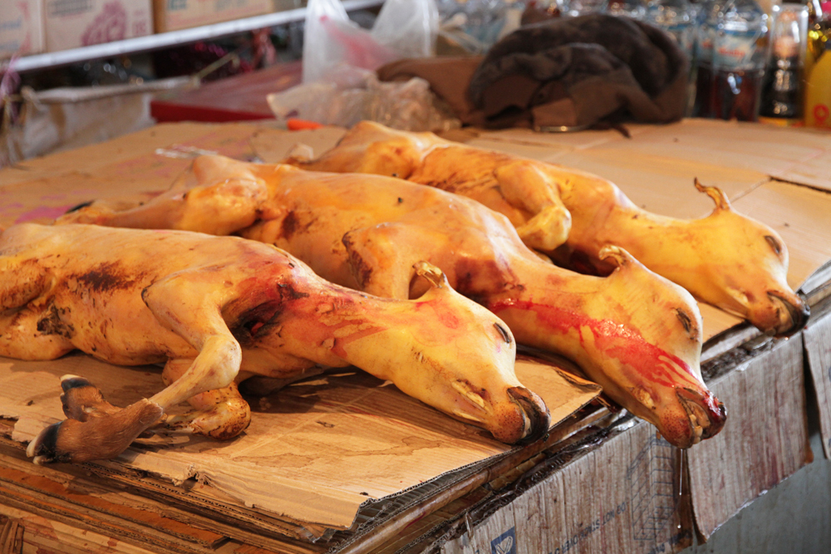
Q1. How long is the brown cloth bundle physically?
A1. The actual length of the brown cloth bundle is close to 0.55 m.

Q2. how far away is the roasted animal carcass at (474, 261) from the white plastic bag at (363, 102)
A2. The actual distance between the white plastic bag at (363, 102) and the roasted animal carcass at (474, 261) is close to 0.97 m.

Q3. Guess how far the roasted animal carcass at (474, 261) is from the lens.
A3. Relative to the camera, the roasted animal carcass at (474, 261) sits at a depth of 1.37 m.

